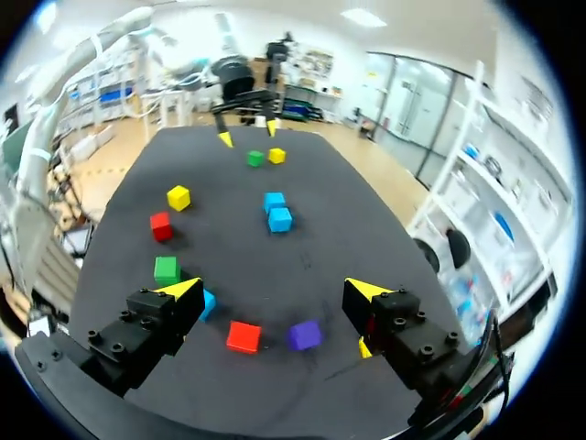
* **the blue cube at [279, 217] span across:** 3.9 cm
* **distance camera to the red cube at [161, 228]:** 25.3 cm
